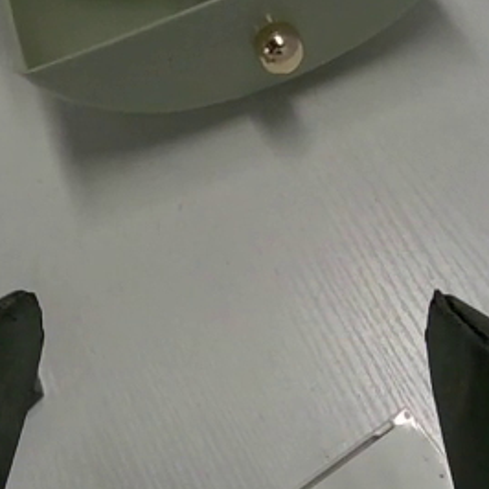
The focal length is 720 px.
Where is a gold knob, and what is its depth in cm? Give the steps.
Pixel: (276, 45)
Opposite edges: (280, 22), (280, 74)
Apparent size = 74 - 22 = 52 px
True size ~ 2.3 cm
Distance = focal length * true size / apparent size = 720 * 2.3 / 52 = 31.8 cm
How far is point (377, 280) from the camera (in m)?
0.338
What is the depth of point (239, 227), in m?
0.361
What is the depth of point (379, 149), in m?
0.365
